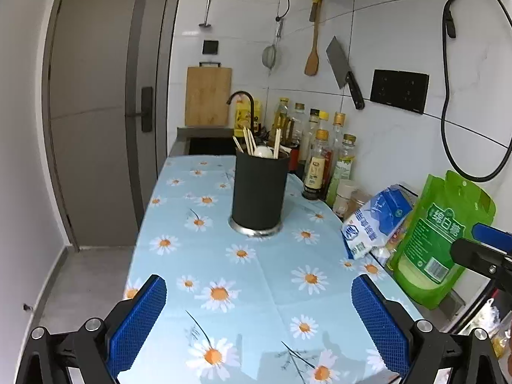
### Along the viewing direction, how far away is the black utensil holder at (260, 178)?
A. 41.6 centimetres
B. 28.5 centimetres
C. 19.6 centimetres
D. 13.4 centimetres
A.

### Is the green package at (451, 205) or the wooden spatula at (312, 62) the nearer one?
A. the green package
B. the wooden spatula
A.

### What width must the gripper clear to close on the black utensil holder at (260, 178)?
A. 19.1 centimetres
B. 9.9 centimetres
B.

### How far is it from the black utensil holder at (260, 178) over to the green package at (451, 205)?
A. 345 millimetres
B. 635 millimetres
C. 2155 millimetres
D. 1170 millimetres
A.

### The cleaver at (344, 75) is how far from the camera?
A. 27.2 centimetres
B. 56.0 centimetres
B.

